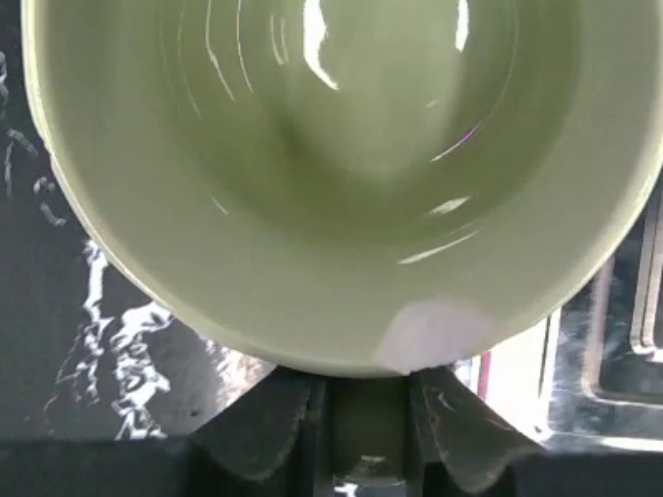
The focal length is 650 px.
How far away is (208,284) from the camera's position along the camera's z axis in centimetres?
9.9

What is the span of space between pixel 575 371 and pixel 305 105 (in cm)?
21.4

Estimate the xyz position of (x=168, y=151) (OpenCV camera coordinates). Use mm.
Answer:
(-27, -16, 109)

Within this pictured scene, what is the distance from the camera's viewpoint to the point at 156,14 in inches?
4.31

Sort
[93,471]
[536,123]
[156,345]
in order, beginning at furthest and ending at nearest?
[156,345] → [536,123] → [93,471]

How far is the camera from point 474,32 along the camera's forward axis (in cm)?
13.4

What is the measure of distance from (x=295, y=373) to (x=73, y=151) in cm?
4.8

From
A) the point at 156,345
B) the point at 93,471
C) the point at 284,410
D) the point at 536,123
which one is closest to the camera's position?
the point at 93,471

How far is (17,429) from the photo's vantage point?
1.052 feet

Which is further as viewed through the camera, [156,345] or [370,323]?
[156,345]

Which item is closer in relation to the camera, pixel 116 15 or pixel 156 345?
pixel 116 15

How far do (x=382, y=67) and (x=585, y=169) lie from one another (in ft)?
0.176

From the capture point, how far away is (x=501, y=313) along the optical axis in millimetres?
97

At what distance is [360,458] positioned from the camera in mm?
110

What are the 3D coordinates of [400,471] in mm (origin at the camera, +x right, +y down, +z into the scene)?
(12, 38, 110)

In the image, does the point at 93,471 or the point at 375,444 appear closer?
the point at 93,471

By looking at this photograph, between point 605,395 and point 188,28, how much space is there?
10.19 inches

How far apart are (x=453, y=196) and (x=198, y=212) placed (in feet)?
0.163

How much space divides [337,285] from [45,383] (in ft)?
0.841

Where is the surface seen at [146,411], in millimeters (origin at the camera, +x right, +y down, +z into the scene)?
(-87, 78, 314)

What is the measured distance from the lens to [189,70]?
0.117 metres

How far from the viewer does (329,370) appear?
0.345 feet

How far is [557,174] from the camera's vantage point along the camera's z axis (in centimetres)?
10.9
